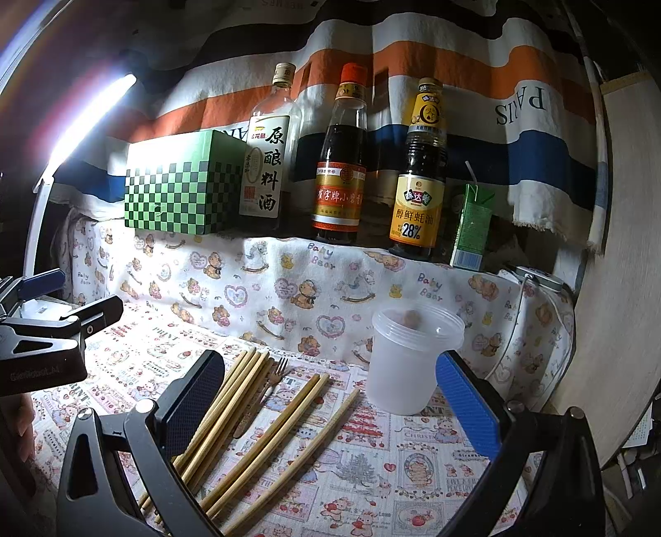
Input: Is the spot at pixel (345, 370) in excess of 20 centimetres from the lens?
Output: yes
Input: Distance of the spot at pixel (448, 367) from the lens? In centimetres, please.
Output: around 9 centimetres
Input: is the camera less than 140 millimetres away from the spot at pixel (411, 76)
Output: no
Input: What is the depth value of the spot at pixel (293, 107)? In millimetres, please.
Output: around 286 millimetres
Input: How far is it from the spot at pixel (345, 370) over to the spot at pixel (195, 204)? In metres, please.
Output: around 0.27 metres
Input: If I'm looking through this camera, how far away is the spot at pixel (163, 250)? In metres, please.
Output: around 0.31 metres
